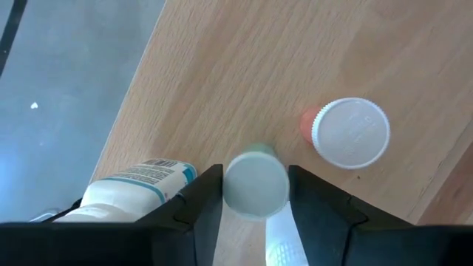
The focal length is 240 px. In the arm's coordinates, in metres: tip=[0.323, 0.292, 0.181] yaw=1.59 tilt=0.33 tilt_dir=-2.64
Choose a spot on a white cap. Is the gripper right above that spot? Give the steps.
White cap: at (256, 184)
Where the gripper would land: (260, 176)
Offset right in the picture ≈ -0.001 m
Offset up in the picture ≈ 0.001 m
Picture right, in the arm's axes = (cos(yaw), sin(yaw)) = (cos(1.59), sin(1.59)) = (-0.019, 1.000)
Picture up, in the arm's axes = (-sin(yaw), cos(yaw)) = (-1.000, -0.019)
Move = offset right × picture right + offset up × picture up = -0.001 × (-0.019, 1.000) + 0.001 × (-1.000, -0.019) = (-0.001, -0.001) m
Goal = tip + move = (0.323, 0.292) + (-0.001, -0.001) = (0.322, 0.291) m
Distance to move = √((-0.001)² + (-0.001)²) = 0.001 m
Lined up (within 0.02 m)? 0.001 < 0.02, so yes
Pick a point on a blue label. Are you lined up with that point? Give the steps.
Blue label: at (140, 184)
Where the gripper would land: (260, 176)
Offset right in the picture ≈ -0.052 m
Offset up in the picture ≈ -0.002 m
Picture right, in the arm's axes = (cos(yaw), sin(yaw)) = (cos(1.59), sin(1.59)) = (-0.019, 1.000)
Picture up, in the arm's axes = (-sin(yaw), cos(yaw)) = (-1.000, -0.019)
Move = offset right × picture right + offset up × picture up = -0.052 × (-0.019, 1.000) + (-0.002) × (-1.000, -0.019) = (0.003, -0.052) m
Goal = tip + move = (0.323, 0.292) + (0.003, -0.052) = (0.326, 0.240) m
Distance to move = √(0.003² + (-0.052)²) = 0.052 m
Lined up (within 0.02 m)? 0.052 ≥ 0.02, so no
